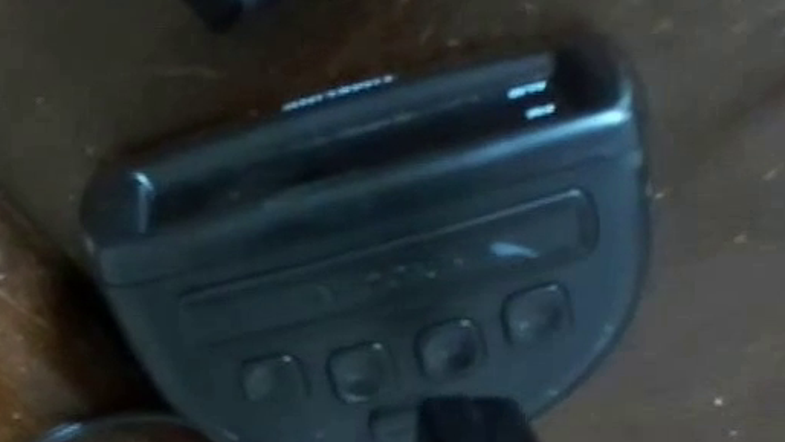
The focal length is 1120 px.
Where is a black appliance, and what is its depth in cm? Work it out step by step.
Location: (374, 292)
Endpoints: (139, 357), (646, 179)
Size in pixels = sqrt((646 - 139)**2 + (357 - 179)**2) = 537 px
Actual size ~ 8.8 cm
Depth = focal length * actual size / size in pixels = 1120 * 8.8 / 537 = 18.4 cm
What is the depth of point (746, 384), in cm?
23.9
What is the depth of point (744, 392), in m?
0.240
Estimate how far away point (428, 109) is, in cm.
18.9
